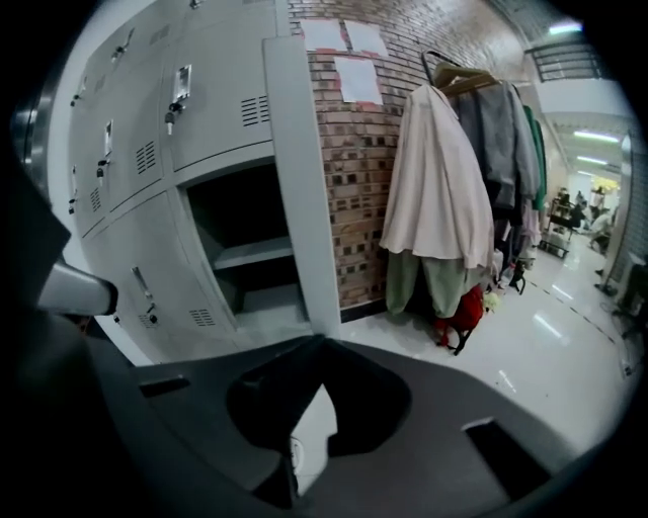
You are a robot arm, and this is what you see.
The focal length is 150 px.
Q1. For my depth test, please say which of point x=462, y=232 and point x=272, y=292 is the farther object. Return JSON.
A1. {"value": "point x=272, y=292"}

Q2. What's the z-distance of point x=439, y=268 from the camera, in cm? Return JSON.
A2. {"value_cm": 48}

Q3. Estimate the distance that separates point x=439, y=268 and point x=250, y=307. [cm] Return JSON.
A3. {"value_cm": 71}

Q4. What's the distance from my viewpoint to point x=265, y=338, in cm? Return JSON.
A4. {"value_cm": 42}

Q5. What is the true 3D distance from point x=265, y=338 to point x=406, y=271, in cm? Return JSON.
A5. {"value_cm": 60}

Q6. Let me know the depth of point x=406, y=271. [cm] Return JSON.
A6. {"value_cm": 62}

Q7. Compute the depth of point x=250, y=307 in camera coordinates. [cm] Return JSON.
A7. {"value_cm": 51}

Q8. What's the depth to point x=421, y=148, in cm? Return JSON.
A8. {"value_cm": 42}

